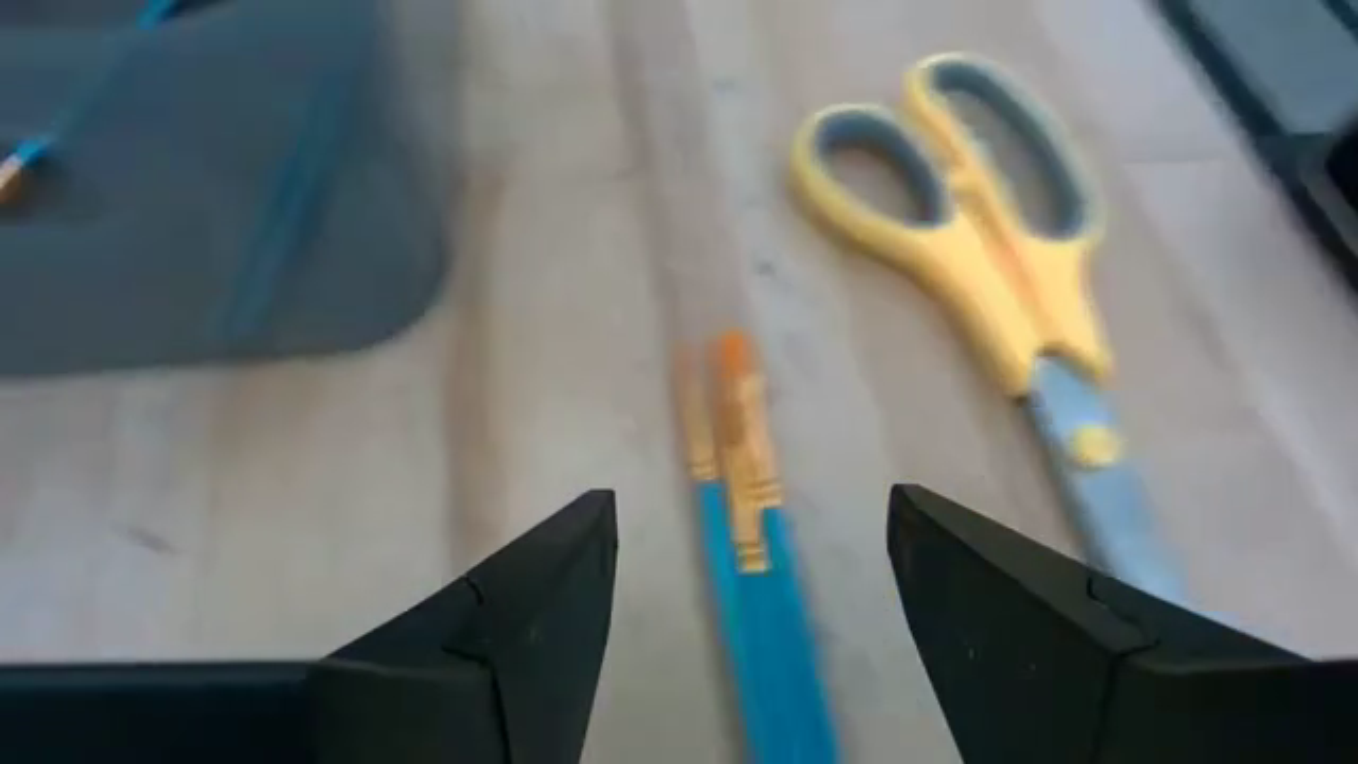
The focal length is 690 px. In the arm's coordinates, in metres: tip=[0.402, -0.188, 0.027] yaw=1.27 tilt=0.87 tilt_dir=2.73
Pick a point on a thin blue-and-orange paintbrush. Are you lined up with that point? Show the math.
Thin blue-and-orange paintbrush: at (741, 529)
Going straight down, the gripper lands at: (718, 559)
Gap right in the picture ~ 0.005 m
Gap up in the picture ~ 0.006 m
Picture right, in the arm's axes = (cos(yaw), sin(yaw)) = (cos(1.27), sin(1.27)) = (0.296, 0.955)
Picture up, in the arm's axes = (-sin(yaw), cos(yaw)) = (-0.955, 0.296)
Move = gap right * picture right + gap up * picture up = 0.005 * (0.296, 0.955) + 0.006 * (-0.955, 0.296) = (-0.004, 0.007) m
Target = tip + move = (0.402, -0.188) + (-0.004, 0.007) = (0.398, -0.181) m
Distance to move = sqrt((-0.004)**2 + 0.007**2) = 0.008 m
Lined up (within 0.02 m)? 0.008 < 0.02, so yes
